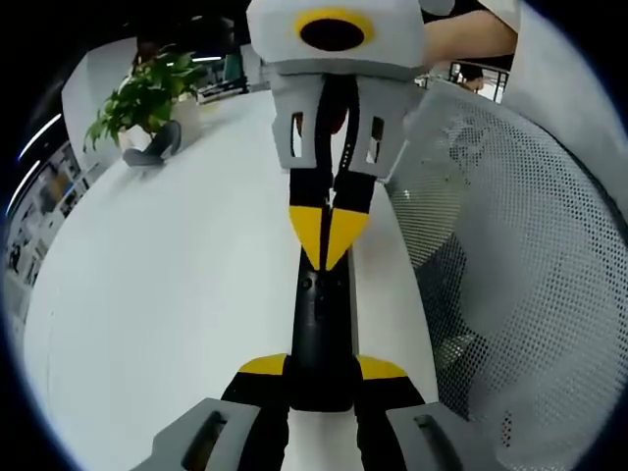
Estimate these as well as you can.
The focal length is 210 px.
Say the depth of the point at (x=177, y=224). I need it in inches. 8.2in
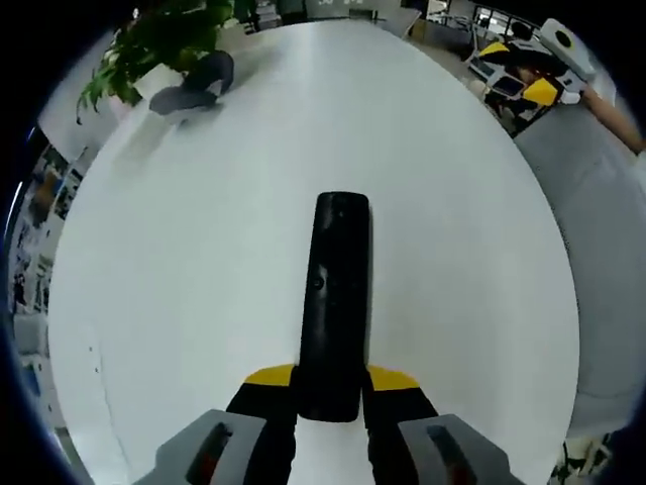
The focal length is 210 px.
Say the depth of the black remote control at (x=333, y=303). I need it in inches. 4.5in
